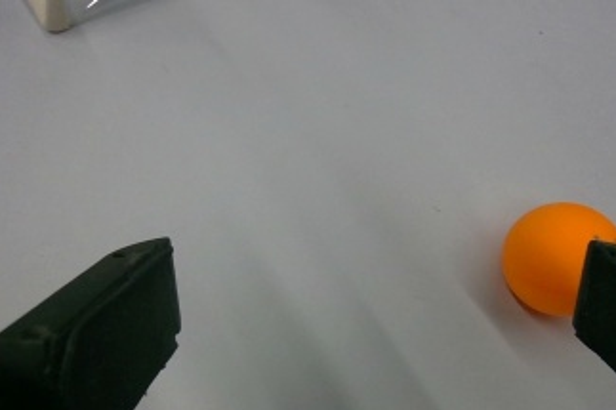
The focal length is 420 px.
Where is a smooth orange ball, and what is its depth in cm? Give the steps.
Position in the image: (550, 235)
Edge pixels: (521, 300), (587, 206)
Size in pixels = sqrt((587 - 521)**2 + (300 - 206)**2) = 115 px
Actual size ~ 3.9 cm
Distance from the camera = focal length * actual size / size in pixels = 420 * 3.9 / 115 = 14.2 cm
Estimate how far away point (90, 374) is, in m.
0.060
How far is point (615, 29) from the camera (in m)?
0.234
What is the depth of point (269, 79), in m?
0.202
